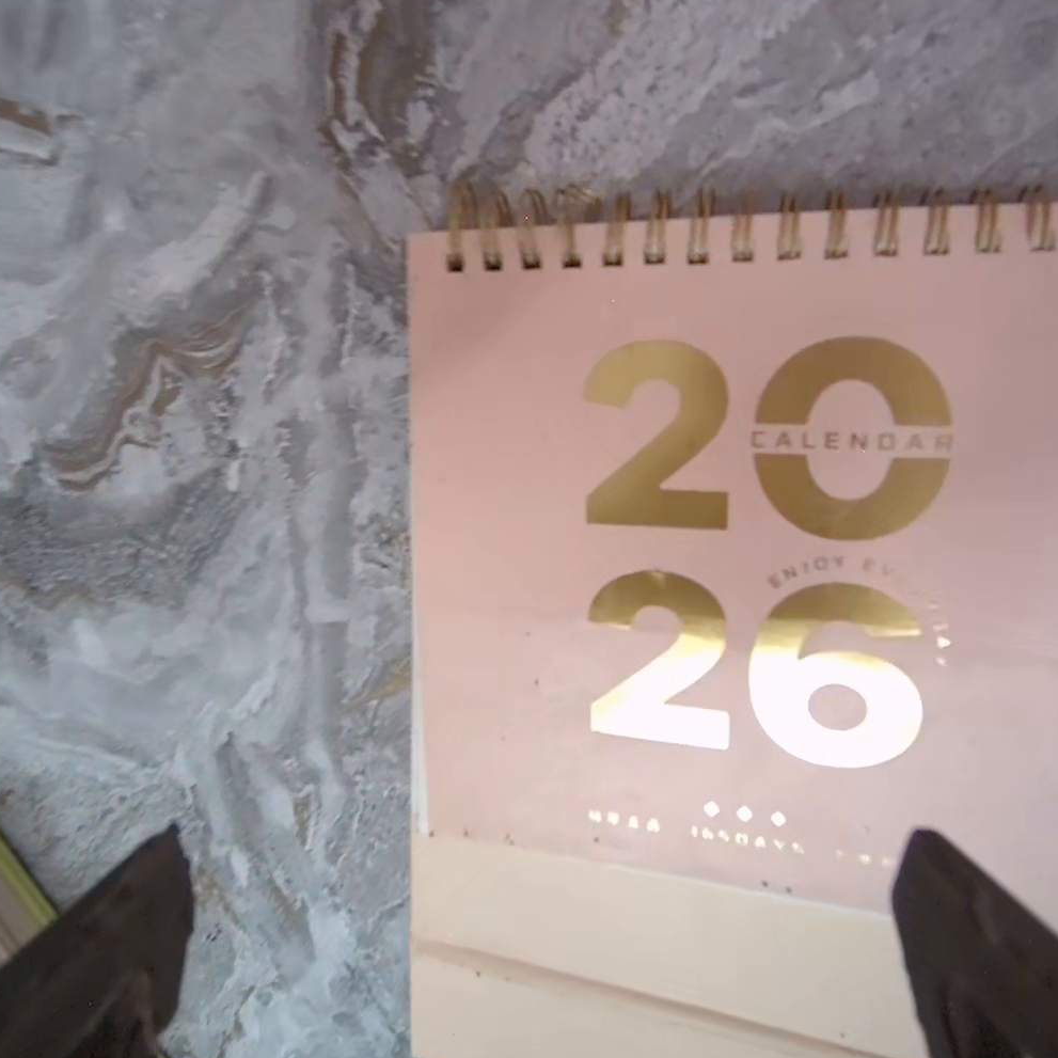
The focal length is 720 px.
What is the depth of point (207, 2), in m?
0.17
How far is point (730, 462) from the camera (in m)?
0.15
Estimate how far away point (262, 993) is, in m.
0.22
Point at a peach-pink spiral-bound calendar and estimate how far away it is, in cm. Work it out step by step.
Pixel: (812, 462)
Edges: (818, 209), (818, 903)
Size in the image = 903 - 209 = 694 px
Physical size ~ 13.5 cm
Distance = focal length * physical size / size in the image = 720 * 13.5 / 694 = 14.0 cm
